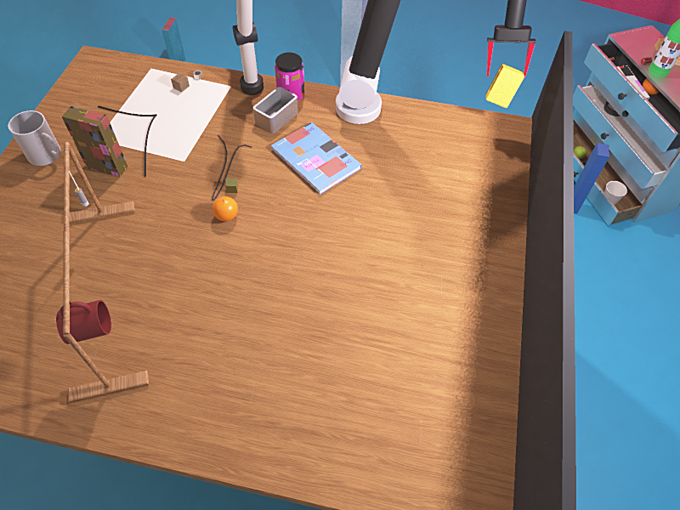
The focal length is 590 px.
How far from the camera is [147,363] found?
1255mm

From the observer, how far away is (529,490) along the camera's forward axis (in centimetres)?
102.1

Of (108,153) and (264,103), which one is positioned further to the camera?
(264,103)

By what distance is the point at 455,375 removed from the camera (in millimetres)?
1252

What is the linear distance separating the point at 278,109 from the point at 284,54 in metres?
0.15

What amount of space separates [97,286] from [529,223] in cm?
105.0

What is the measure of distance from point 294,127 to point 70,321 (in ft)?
2.74

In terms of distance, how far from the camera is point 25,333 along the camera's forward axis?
50.76 inches

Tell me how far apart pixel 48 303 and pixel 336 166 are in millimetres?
776

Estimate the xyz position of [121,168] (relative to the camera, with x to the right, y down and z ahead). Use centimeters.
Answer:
(-57.6, -22.8, 154.7)

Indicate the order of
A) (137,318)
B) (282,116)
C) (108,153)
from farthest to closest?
(282,116)
(108,153)
(137,318)

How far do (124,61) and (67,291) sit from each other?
1024 millimetres

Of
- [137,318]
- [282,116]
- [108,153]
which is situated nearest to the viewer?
[137,318]

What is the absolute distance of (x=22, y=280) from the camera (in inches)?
53.80

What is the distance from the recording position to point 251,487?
43.94 inches

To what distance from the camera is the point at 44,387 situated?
1.22 metres

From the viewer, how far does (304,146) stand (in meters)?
1.60

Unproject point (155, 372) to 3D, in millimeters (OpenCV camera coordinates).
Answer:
(-392, 250, 1243)

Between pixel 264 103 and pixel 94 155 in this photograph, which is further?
pixel 264 103

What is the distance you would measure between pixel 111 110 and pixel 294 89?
0.53 metres

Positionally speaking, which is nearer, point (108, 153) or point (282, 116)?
point (108, 153)

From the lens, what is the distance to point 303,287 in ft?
4.49

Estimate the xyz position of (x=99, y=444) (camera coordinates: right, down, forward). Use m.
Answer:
(-0.474, 0.375, 1.156)
